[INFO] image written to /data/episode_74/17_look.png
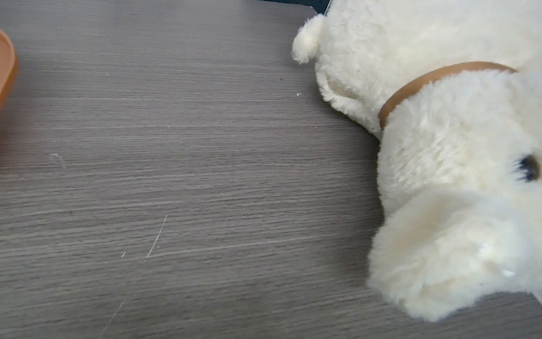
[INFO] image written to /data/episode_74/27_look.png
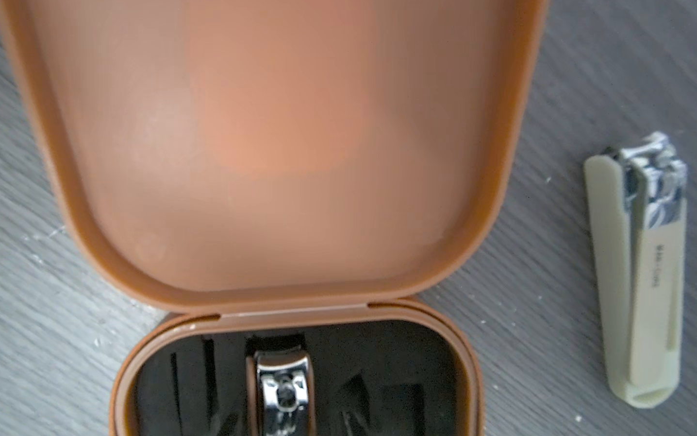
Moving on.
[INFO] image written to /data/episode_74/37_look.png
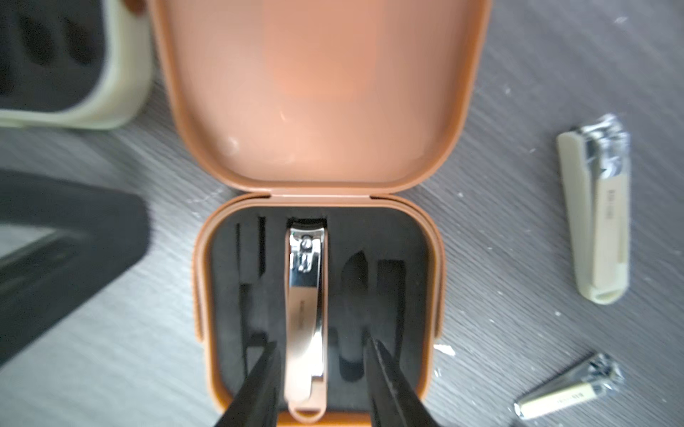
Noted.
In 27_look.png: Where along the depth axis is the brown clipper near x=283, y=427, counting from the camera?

Roughly 7.5 centimeters

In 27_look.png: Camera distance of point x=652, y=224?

Roughly 11.0 centimeters

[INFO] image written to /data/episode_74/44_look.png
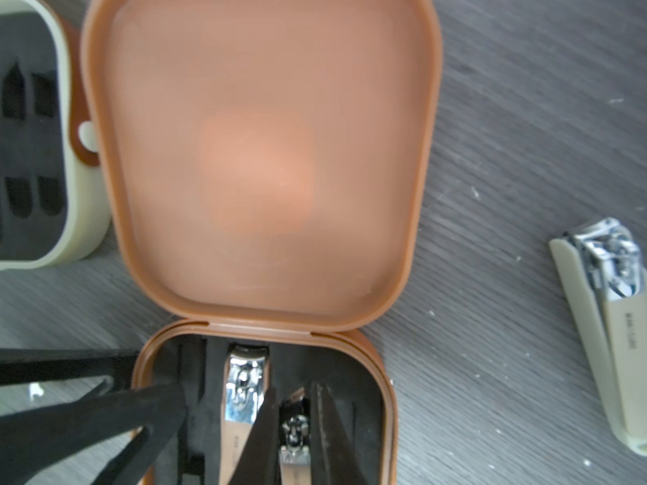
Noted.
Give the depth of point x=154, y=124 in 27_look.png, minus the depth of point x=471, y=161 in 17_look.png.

-10.2 centimeters

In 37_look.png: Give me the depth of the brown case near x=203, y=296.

Roughly 10.0 centimeters

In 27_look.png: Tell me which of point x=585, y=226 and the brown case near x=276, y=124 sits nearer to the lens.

The brown case near x=276, y=124

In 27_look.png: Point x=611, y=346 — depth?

Roughly 12.5 centimeters

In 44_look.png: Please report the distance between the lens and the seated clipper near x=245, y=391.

Roughly 10.3 centimeters

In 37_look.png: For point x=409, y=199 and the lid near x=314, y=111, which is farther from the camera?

Point x=409, y=199

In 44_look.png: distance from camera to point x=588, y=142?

Roughly 11.0 centimeters

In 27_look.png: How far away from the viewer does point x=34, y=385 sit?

Roughly 9.1 centimeters

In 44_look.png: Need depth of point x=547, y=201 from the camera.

Roughly 11.2 centimeters

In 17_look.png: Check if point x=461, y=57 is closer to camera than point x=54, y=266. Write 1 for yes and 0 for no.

0

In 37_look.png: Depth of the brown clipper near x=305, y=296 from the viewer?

Roughly 10.0 centimeters

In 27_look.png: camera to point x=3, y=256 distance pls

Roughly 8.6 centimeters

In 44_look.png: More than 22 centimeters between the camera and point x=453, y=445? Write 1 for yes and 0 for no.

0

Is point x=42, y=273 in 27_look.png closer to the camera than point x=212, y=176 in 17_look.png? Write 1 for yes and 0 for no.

1

